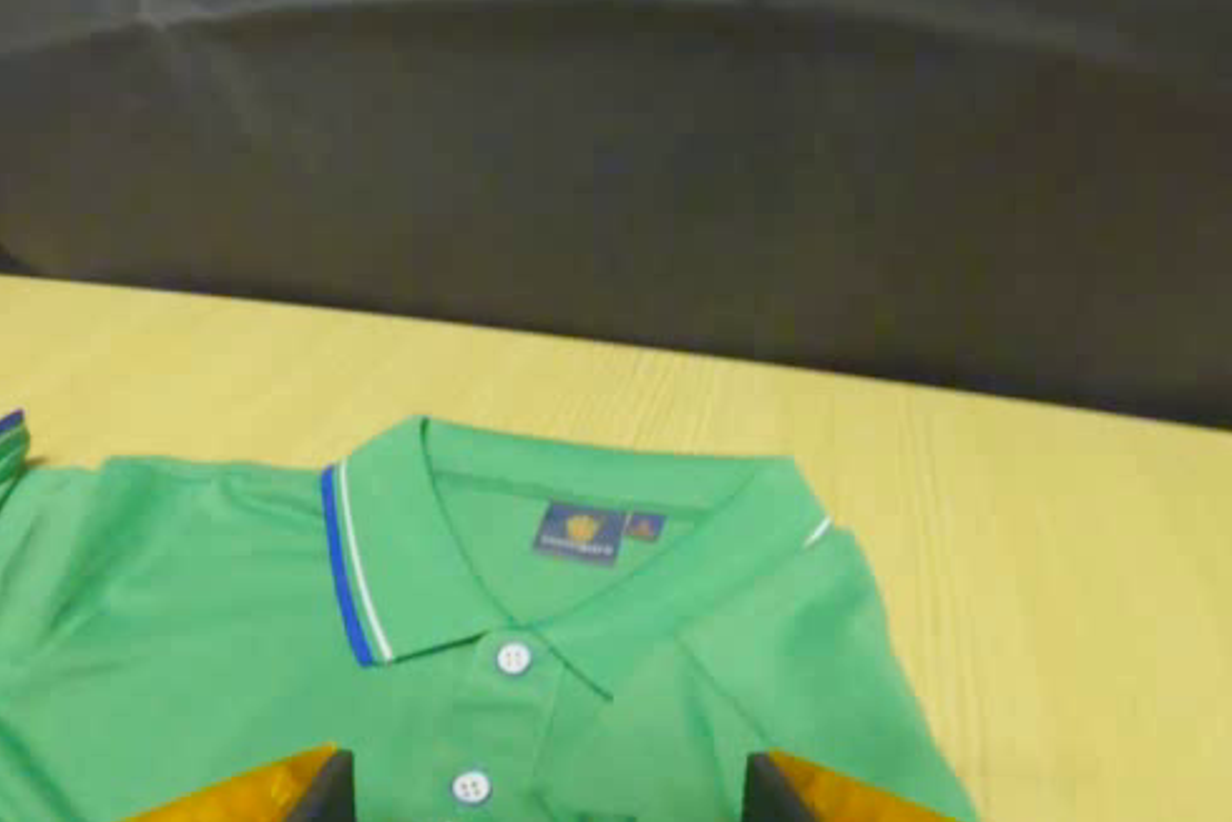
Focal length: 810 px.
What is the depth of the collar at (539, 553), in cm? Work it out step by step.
Physical size ~ 14.3 cm
Edges: (327, 535), (763, 573)
Apparent size = sqrt((763 - 327)**2 + (573 - 535)**2) = 438 px
Distance from the camera = focal length * physical size / apparent size = 810 * 14.3 / 438 = 26.4 cm
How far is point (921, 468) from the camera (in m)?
0.305
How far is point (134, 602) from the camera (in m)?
0.228
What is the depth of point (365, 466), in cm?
27.9
